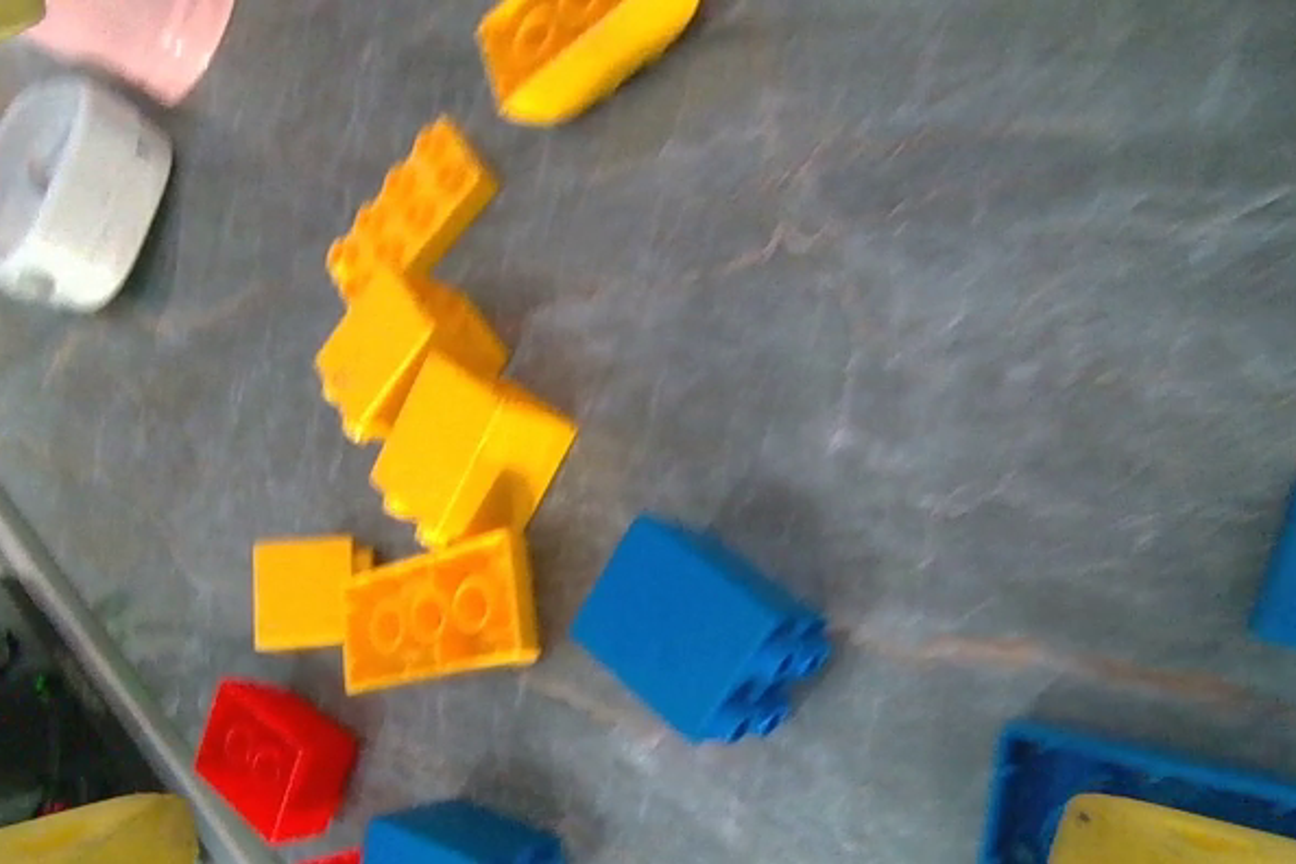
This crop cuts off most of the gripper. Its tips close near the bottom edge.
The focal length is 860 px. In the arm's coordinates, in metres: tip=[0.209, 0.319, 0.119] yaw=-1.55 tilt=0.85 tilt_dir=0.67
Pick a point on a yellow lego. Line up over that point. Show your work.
Yellow lego: at (446, 612)
Spot straight below the gripper: (903, 760)
Error right in the image ~ -0.109 m
Error up in the image ~ 0.034 m
Image right, in the arm's axes = (cos(yaw), sin(yaw)) = (cos(-1.55), sin(-1.55)) = (0.021, -1.000)
Image up, in the arm's axes = (-sin(yaw), cos(yaw)) = (1.000, 0.021)
Move = error right * image right + error up * image up = -0.109 * (0.021, -1.000) + 0.034 * (1.000, 0.021) = (0.032, 0.110) m
New position = tip + move = (0.209, 0.319) + (0.032, 0.110) = (0.241, 0.429) m
Length of the move = sqrt(0.032**2 + 0.110**2) = 0.115 m
Lined up before the move (within 0.02 m)? 0.115 >= 0.02, so no
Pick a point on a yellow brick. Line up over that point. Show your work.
Yellow brick: at (300, 572)
Spot straight below the gripper: (903, 760)
Error right in the image ~ -0.168 m
Error up in the image ~ 0.049 m
Image right, in the arm's axes = (cos(yaw), sin(yaw)) = (cos(-1.55), sin(-1.55)) = (0.021, -1.000)
Image up, in the arm's axes = (-sin(yaw), cos(yaw)) = (1.000, 0.021)
Move = error right * image right + error up * image up = -0.168 * (0.021, -1.000) + 0.049 * (1.000, 0.021) = (0.045, 0.169) m
New position = tip + move = (0.209, 0.319) + (0.045, 0.169) = (0.254, 0.488) m
Length of the move = sqrt(0.045**2 + 0.169**2) = 0.175 m
Lined up before the move (within 0.02 m)? 0.175 >= 0.02, so no
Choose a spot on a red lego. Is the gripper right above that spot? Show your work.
Red lego: at (271, 753)
Spot straight below the gripper: (903, 760)
Error right in the image ~ -0.182 m
Error up in the image ~ -0.005 m
Image right, in the arm's axes = (cos(yaw), sin(yaw)) = (cos(-1.55), sin(-1.55)) = (0.021, -1.000)
Image up, in the arm's axes = (-sin(yaw), cos(yaw)) = (1.000, 0.021)
Move = error right * image right + error up * image up = -0.182 * (0.021, -1.000) + (-0.005) * (1.000, 0.021) = (-0.009, 0.182) m
New position = tip + move = (0.209, 0.319) + (-0.009, 0.182) = (0.200, 0.501) m
Length of the move = sqrt((-0.009)**2 + 0.182**2) = 0.182 m
Lined up (within 0.02 m)? 0.182 >= 0.02, so no
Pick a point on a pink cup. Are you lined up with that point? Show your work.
Pink cup: at (160, 44)
Spot straight below the gripper: (903, 760)
Error right in the image ~ -0.282 m
Error up in the image ~ 0.280 m
Image right, in the arm's axes = (cos(yaw), sin(yaw)) = (cos(-1.55), sin(-1.55)) = (0.021, -1.000)
Image up, in the arm's axes = (-sin(yaw), cos(yaw)) = (1.000, 0.021)
Move = error right * image right + error up * image up = -0.282 * (0.021, -1.000) + 0.280 * (1.000, 0.021) = (0.274, 0.288) m
New position = tip + move = (0.209, 0.319) + (0.274, 0.288) = (0.483, 0.607) m
Length of the move = sqrt(0.274**2 + 0.288**2) = 0.398 m
Lined up (within 0.02 m)? 0.398 >= 0.02, so no
